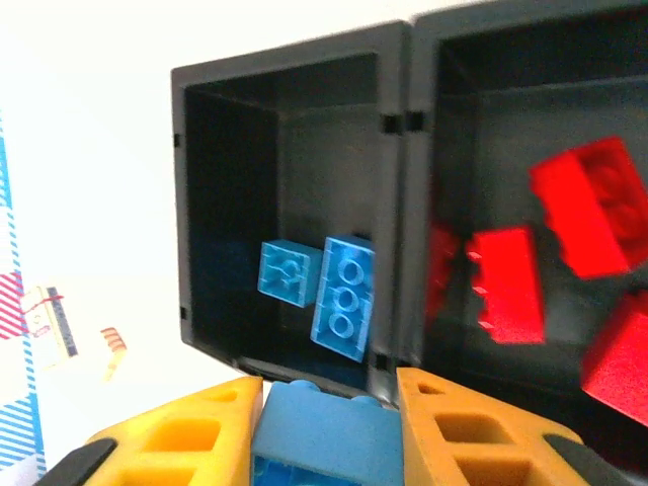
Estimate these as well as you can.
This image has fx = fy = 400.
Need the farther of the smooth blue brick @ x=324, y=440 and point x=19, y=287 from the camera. point x=19, y=287
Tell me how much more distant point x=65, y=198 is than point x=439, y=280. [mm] 249 millimetres
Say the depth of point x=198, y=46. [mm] 286 millimetres
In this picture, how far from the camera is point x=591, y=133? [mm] 171 millimetres
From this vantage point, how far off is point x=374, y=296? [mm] 152 millimetres
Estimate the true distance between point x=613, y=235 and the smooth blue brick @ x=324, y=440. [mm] 134 millimetres
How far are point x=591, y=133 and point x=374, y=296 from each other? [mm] 121 millimetres
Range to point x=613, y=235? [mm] 144 millimetres
